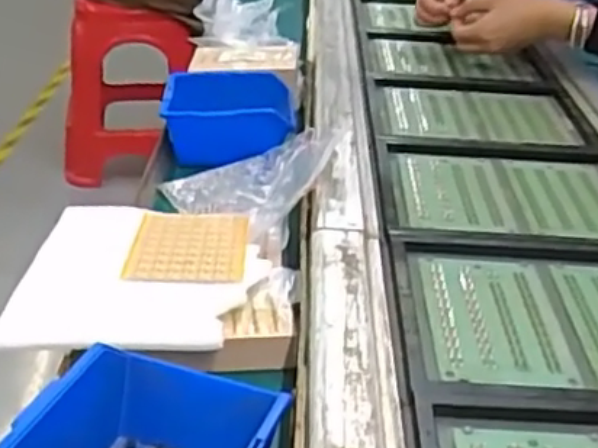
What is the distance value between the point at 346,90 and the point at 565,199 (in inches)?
10.31

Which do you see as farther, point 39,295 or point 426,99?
point 426,99

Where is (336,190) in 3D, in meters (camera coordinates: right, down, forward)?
(0.030, -0.027, 0.677)

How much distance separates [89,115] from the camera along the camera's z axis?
2.187 meters

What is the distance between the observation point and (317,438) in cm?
43.0

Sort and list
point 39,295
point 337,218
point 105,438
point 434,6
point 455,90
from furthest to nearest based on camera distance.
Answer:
point 434,6, point 455,90, point 337,218, point 39,295, point 105,438

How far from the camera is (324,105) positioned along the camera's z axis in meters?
0.840

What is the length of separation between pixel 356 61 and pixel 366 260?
41.9cm

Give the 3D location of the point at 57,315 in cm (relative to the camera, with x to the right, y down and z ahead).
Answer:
(-15.6, 5.9, 55.0)

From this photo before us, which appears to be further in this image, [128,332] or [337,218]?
[337,218]

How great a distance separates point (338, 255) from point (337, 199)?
0.085m

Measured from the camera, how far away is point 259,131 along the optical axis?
840mm

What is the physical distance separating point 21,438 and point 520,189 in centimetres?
46.9

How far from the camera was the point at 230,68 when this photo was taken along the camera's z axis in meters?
0.960

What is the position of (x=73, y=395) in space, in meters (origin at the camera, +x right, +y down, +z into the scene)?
(-0.126, 0.096, 0.477)

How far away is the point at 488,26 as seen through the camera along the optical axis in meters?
0.961

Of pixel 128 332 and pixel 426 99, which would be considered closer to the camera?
pixel 128 332

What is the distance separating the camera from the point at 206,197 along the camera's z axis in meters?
0.787

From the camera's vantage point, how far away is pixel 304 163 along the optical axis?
679 mm

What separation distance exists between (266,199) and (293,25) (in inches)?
23.35

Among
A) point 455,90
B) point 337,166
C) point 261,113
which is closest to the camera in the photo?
point 337,166

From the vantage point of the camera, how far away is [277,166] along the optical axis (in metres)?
0.684

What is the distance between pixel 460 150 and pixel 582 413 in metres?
0.355
